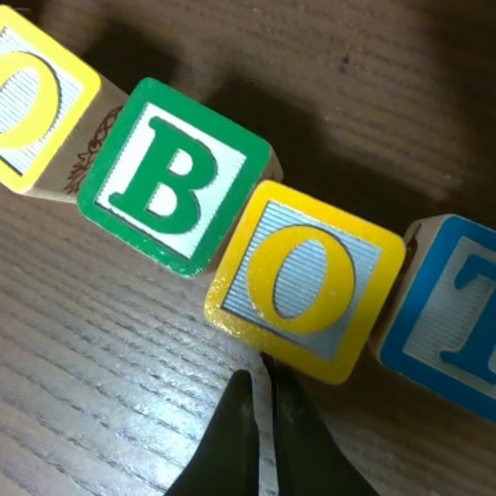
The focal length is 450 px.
An instruction says 'move ___ from the cube located at column 182, row 164 to reach the block located at column 310, row 262' in the camera's view. Which word would make it wrong, right or left? -> left
Turn the picture a quarter turn counterclockwise: would the cube located at column 182, row 164 be below or above the block located at column 310, row 262? -> below
